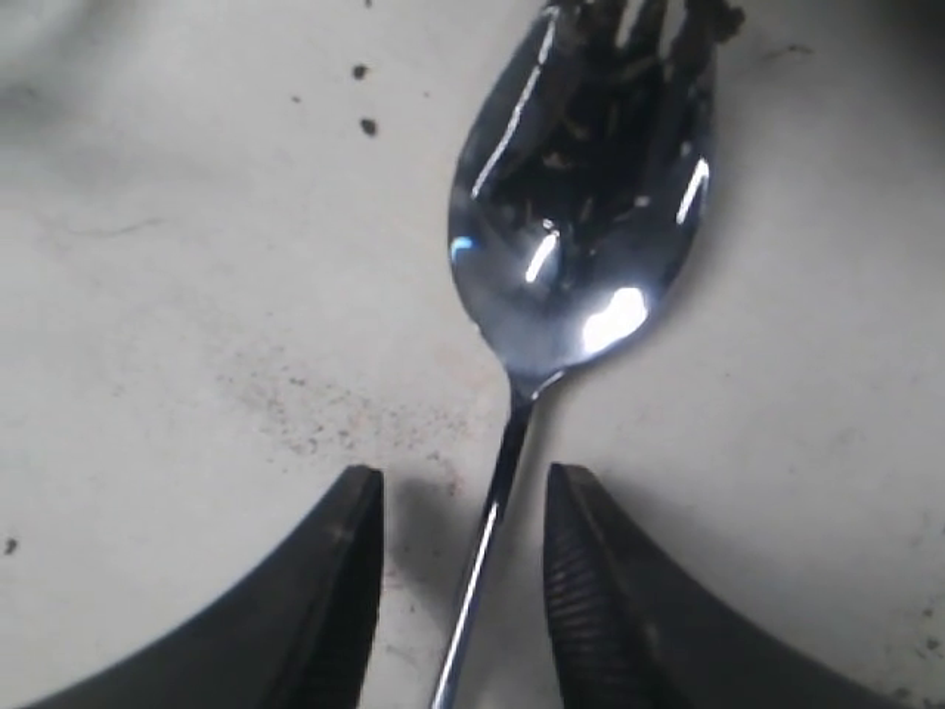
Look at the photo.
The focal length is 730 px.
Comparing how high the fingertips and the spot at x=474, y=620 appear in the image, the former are higher.
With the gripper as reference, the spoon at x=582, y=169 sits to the right.
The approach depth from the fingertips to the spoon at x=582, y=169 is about 0.7 cm.
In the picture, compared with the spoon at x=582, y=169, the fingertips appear lower.
